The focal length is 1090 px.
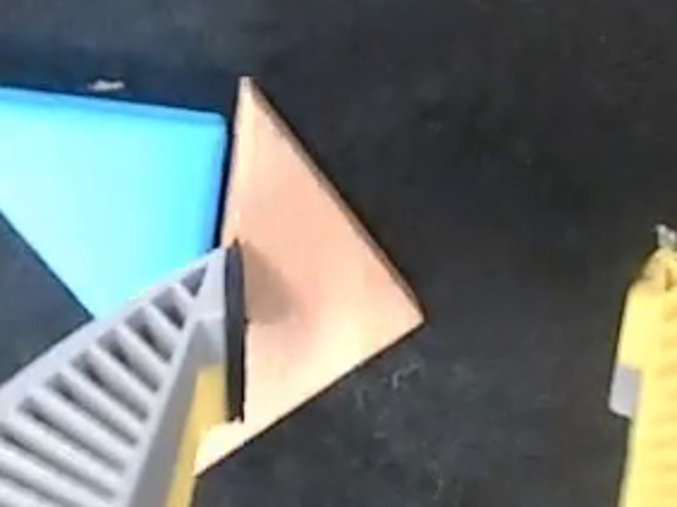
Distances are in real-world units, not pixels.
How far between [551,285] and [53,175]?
6.1cm

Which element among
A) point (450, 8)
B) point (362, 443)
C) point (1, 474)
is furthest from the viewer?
point (362, 443)

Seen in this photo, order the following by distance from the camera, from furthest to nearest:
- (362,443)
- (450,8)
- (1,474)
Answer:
(362,443)
(450,8)
(1,474)

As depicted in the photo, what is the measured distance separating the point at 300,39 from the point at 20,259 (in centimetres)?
4.3

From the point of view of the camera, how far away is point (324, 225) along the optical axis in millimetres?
124

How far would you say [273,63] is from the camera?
0.400 ft

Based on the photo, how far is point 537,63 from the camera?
0.123m

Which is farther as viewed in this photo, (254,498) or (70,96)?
(254,498)

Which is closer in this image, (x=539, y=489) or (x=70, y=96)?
(x=70, y=96)

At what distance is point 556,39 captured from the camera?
122 millimetres

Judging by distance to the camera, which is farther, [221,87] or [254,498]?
[254,498]

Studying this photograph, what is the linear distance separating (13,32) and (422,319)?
59mm

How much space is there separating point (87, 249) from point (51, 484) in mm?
37

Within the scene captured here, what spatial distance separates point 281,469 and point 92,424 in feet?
0.162

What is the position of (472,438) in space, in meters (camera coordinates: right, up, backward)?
(0.017, -0.023, -0.143)

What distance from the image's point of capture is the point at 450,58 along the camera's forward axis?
0.123 metres

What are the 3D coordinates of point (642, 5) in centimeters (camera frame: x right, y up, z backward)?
(3.4, 2.8, -12.1)

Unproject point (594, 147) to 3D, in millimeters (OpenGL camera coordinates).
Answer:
(30, 12, -128)

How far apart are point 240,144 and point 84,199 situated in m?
0.018

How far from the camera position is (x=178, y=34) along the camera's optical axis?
0.120m

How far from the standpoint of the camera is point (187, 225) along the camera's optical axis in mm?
121

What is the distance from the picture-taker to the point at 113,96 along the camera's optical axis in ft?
0.404

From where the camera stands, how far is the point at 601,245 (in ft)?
0.435
